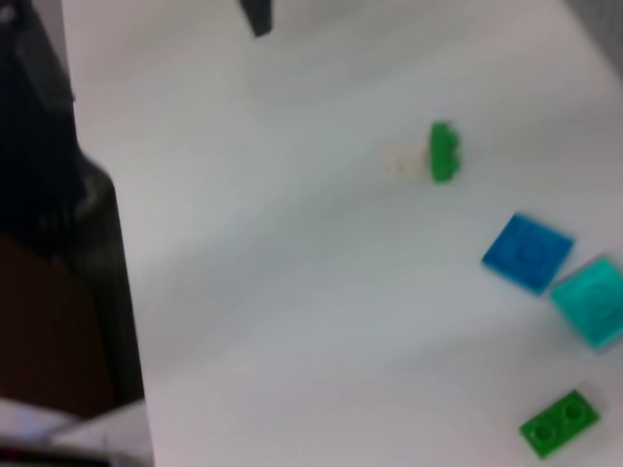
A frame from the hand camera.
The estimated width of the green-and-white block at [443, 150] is 1.6 centimeters.
